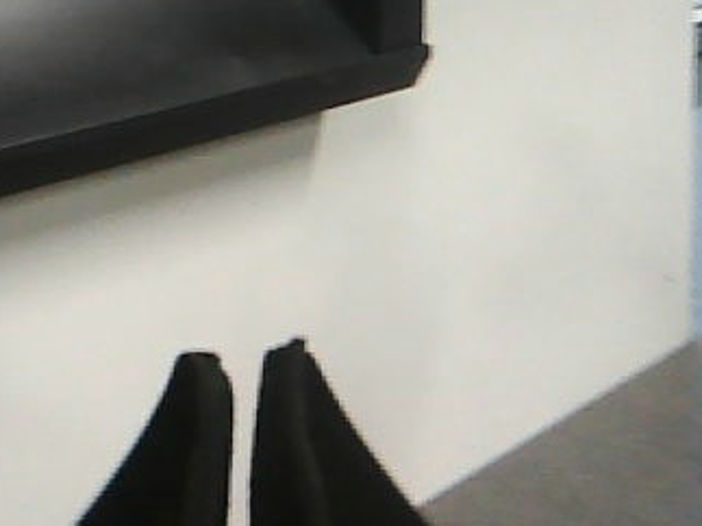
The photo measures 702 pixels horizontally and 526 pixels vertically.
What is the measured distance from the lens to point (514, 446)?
81.0 centimetres

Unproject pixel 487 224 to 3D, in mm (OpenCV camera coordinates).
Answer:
(91, -26, 729)

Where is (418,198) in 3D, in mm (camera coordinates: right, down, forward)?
(42, -40, 675)

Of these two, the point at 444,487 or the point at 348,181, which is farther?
the point at 444,487

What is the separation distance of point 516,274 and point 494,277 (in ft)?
0.079

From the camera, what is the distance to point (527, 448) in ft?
2.621

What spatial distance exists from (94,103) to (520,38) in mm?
361

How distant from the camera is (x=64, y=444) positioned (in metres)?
0.531

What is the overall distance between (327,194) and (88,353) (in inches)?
6.67

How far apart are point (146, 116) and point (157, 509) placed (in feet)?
1.221

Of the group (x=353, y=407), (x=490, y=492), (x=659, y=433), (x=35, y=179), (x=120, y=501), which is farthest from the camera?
(x=659, y=433)

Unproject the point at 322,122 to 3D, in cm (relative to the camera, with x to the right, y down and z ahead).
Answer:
(-1.6, -7.9, 60.2)

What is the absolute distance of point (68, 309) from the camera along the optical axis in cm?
51.5

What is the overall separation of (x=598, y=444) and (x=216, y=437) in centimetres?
74.3

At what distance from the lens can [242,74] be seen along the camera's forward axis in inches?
18.70

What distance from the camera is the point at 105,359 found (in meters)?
0.537

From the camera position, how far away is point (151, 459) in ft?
0.291

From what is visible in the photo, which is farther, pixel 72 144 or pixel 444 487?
pixel 444 487

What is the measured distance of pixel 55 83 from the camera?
41.7cm

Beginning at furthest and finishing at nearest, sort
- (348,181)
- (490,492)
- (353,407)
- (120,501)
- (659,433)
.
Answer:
(659,433), (490,492), (353,407), (348,181), (120,501)

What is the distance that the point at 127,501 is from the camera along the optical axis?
3.26 inches

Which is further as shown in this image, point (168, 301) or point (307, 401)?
point (168, 301)
